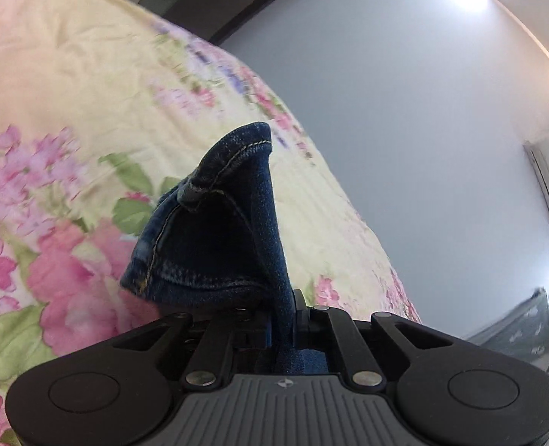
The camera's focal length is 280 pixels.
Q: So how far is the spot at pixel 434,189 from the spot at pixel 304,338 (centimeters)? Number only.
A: 200.5
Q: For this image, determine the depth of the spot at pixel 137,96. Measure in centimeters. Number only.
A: 27.9
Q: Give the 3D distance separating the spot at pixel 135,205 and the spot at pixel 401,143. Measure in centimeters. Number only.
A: 188.4
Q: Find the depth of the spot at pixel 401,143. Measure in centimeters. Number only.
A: 173.7
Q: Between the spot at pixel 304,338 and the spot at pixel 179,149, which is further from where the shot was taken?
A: spot at pixel 179,149
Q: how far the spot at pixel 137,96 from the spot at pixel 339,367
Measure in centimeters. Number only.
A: 33.3
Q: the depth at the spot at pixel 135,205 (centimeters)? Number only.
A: 21.5
